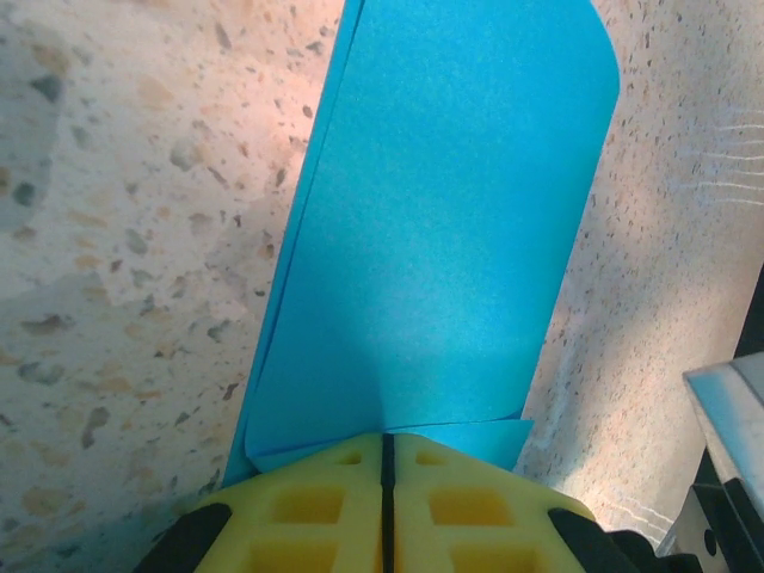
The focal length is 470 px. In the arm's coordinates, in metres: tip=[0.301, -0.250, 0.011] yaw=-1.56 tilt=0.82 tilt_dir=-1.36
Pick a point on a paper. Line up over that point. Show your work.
Paper: pixel (431, 238)
Spot straight below the gripper: (378, 450)
Gap right in the image: about 0.013 m
Gap up in the image: about 0.042 m
Image right, in the arm's axes = (cos(yaw), sin(yaw)) = (cos(-1.56), sin(-1.56)) = (0.011, -1.000)
Image up, in the arm's axes = (-sin(yaw), cos(yaw)) = (1.000, 0.011)
Move = gap right * image right + gap up * image up = 0.013 * (0.011, -1.000) + 0.042 * (1.000, 0.011) = (0.042, -0.013) m
Goal = tip + move = (0.301, -0.250) + (0.042, -0.013) = (0.343, -0.263) m
Length of the move = sqrt(0.042^2 + (-0.013)^2) = 0.044 m
Lined up already (within 0.02 m)? 0.044 >= 0.02, so no
